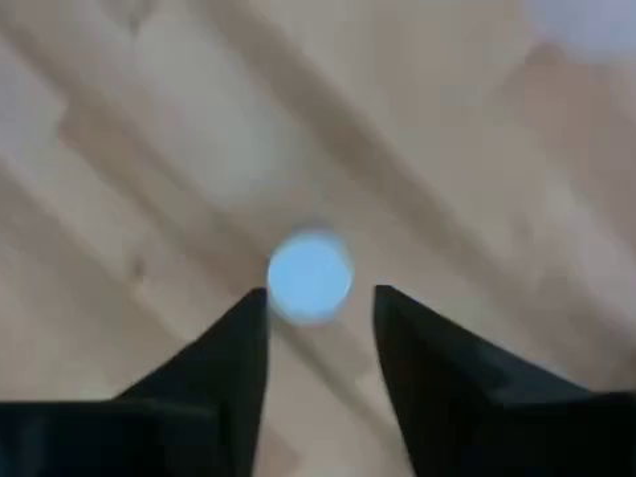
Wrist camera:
1. How much further along its pointing direction must the tool tip go to reach the level of the white cap at (310, 266)?
Approx. 1.4 inches.
